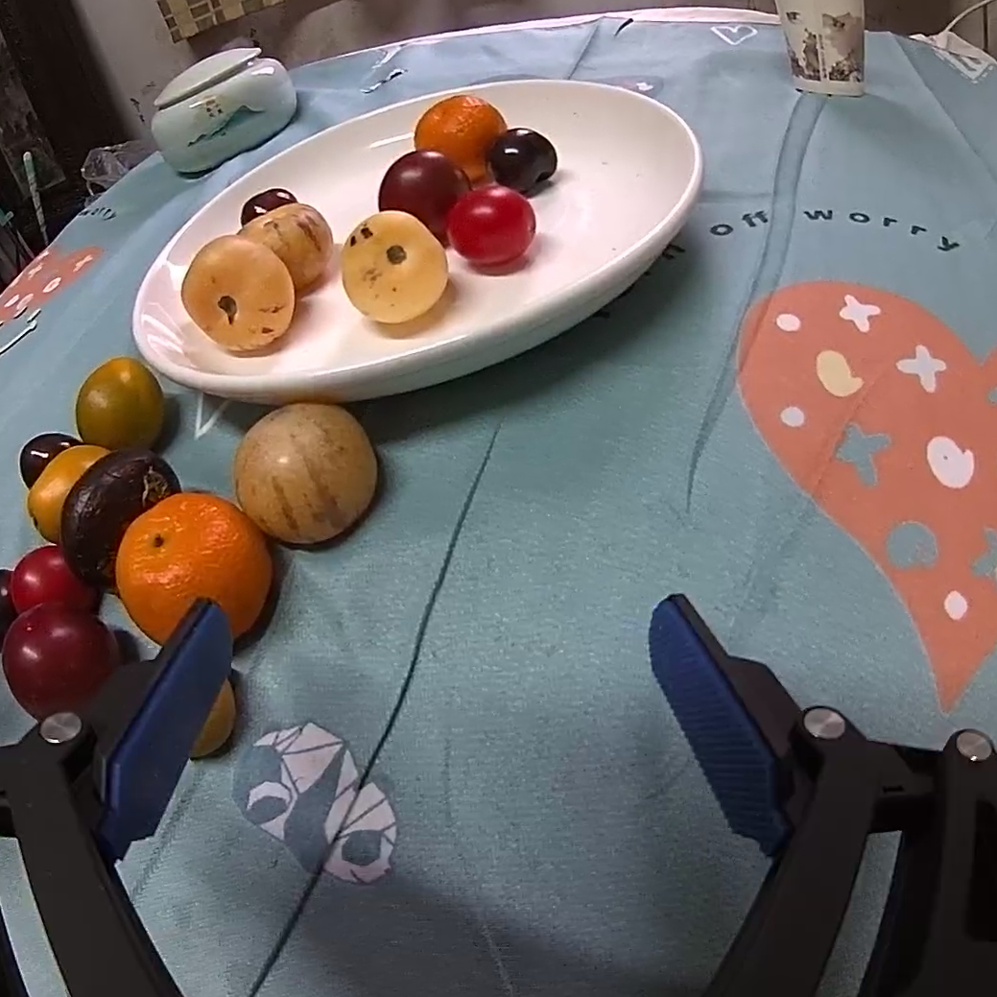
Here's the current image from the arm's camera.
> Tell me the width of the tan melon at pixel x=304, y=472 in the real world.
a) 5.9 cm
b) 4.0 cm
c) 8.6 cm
b)
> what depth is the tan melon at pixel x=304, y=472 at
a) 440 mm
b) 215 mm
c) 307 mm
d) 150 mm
d)
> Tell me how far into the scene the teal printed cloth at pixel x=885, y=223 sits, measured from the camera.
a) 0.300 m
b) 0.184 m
b)
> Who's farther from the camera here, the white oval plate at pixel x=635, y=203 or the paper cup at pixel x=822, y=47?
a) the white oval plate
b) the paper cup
b)
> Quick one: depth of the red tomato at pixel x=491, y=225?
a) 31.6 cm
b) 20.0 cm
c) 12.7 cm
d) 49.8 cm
b)
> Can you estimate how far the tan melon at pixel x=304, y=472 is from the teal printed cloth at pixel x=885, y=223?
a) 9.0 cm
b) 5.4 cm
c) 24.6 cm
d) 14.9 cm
c)
